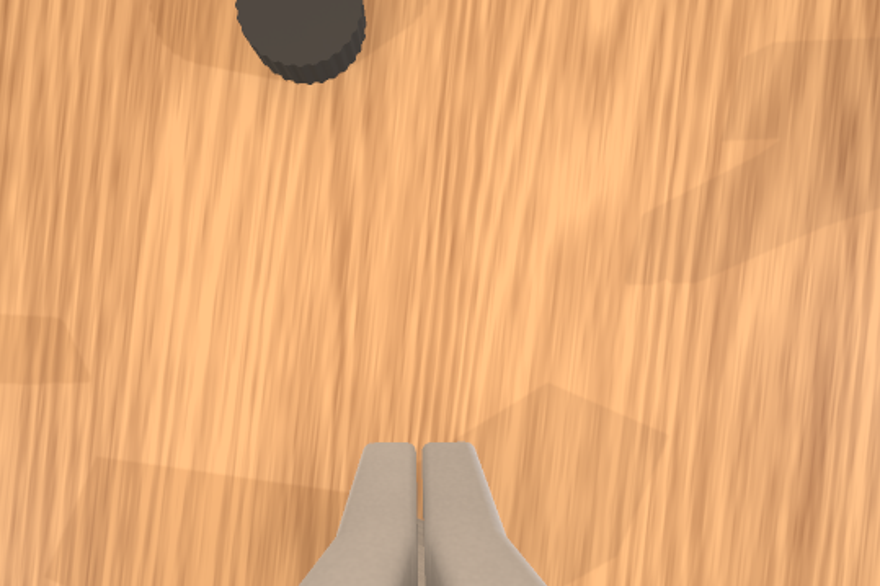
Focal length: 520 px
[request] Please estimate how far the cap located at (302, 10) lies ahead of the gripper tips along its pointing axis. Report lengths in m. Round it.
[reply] 0.06 metres
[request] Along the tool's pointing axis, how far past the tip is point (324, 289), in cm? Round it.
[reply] 5 centimetres
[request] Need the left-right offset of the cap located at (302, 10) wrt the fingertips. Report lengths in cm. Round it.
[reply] Left: 3 centimetres
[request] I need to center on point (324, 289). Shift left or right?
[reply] Left
